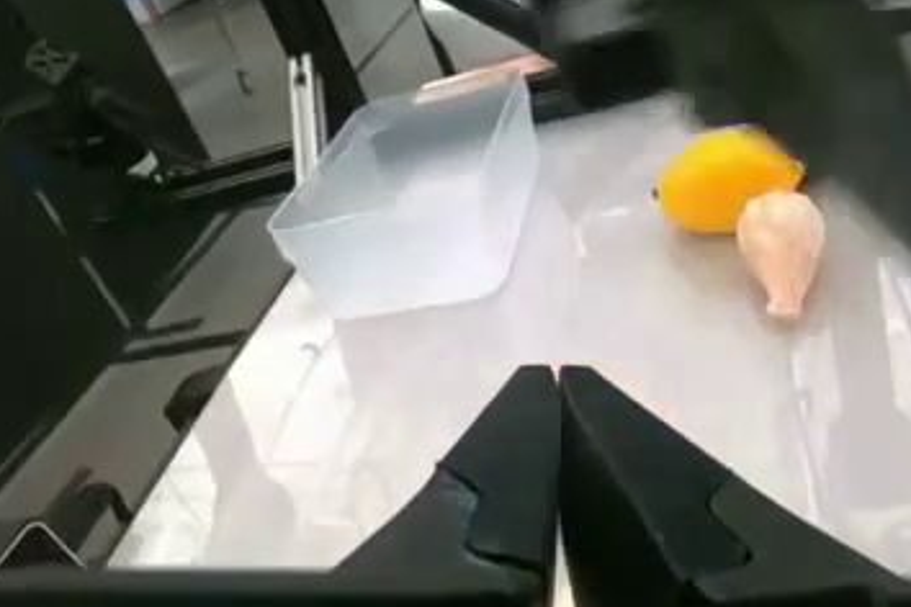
Operator: Hey, how wide's the beige garlic bulb @ column 778, row 230? In cm, please. Return JSON.
Robot: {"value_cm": 3.5}
